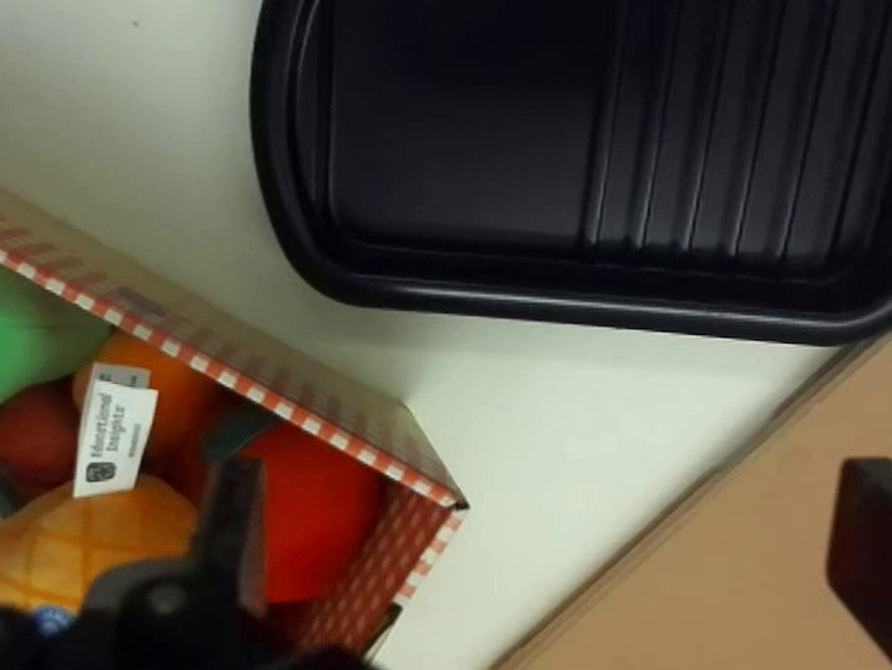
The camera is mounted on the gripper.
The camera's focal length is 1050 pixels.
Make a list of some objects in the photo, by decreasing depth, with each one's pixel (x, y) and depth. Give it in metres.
orange plush toy: [188, 398], 0.403 m
red plush toy: [321, 503], 0.385 m

